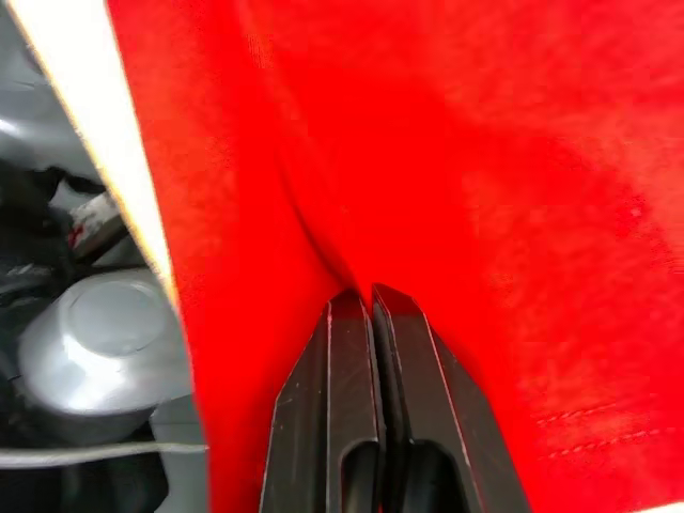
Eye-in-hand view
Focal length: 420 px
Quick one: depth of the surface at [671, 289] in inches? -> 3.8 inches
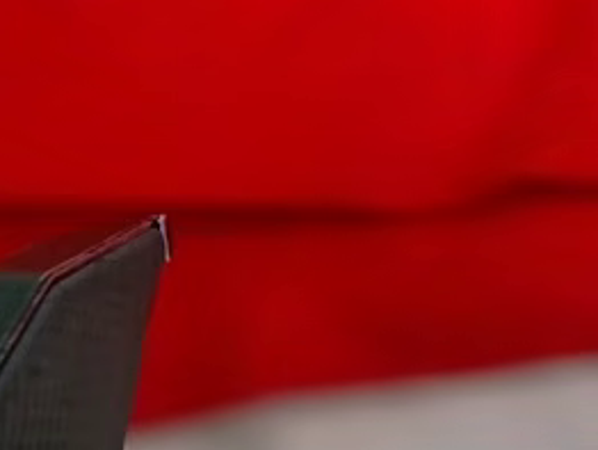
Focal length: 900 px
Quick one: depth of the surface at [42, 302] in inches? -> 2.9 inches
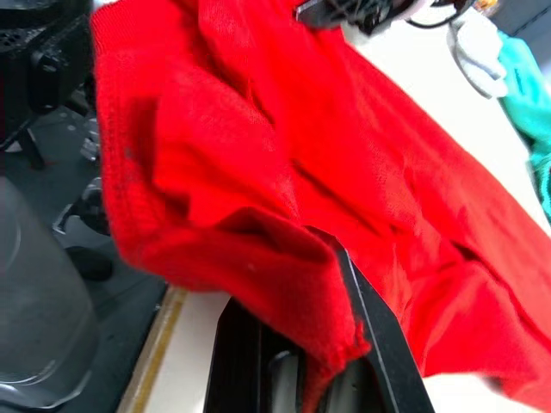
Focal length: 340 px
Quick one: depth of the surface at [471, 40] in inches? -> 16.5 inches
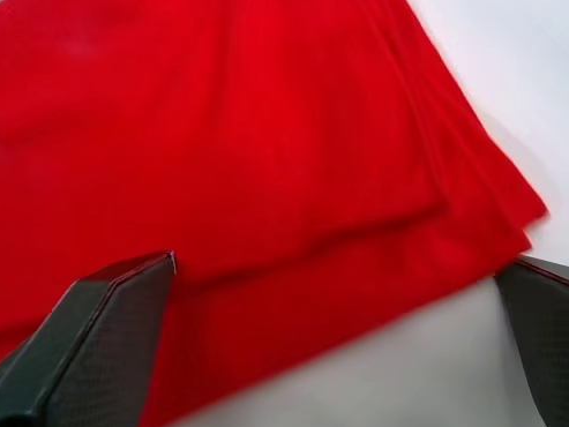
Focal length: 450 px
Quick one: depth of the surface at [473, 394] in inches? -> 3.5 inches
